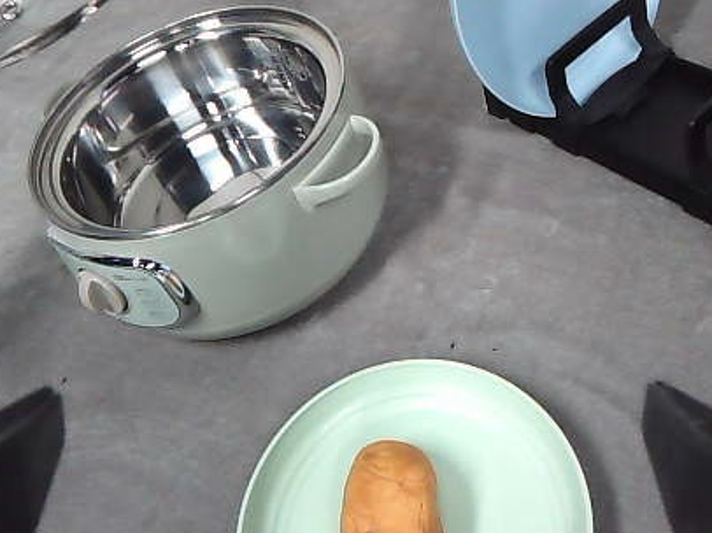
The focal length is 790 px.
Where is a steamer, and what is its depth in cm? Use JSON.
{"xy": [207, 170], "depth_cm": 65.5}
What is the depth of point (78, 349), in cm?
62.4
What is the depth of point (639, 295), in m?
0.523
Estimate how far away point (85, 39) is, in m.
0.954
